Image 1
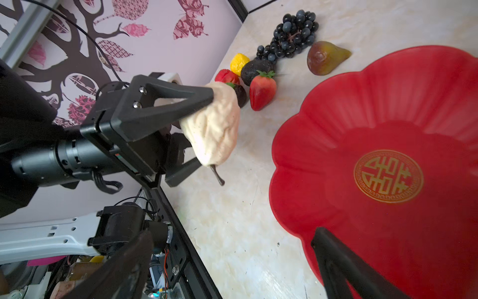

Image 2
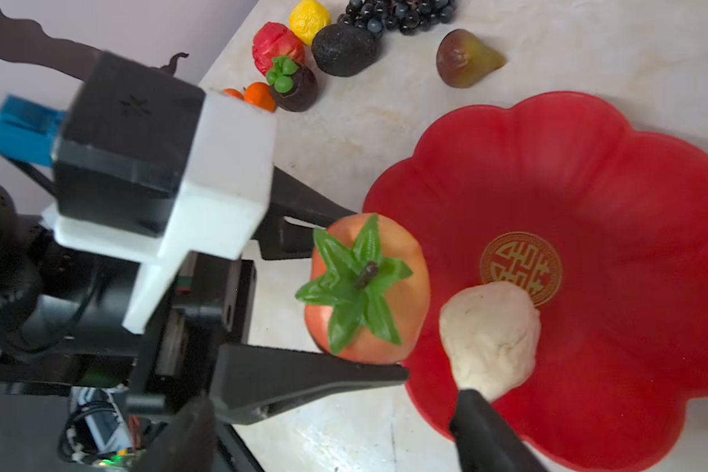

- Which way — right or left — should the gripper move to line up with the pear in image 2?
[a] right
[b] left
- [a] right
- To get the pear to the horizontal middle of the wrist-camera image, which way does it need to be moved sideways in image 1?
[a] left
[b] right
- [a] left
